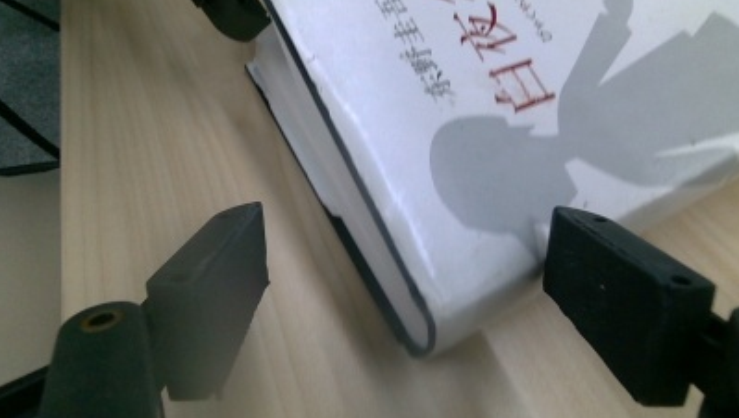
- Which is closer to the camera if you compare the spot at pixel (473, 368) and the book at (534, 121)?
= book at (534, 121)
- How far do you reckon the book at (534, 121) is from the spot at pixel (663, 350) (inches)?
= 2.2
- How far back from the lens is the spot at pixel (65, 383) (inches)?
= 1.9
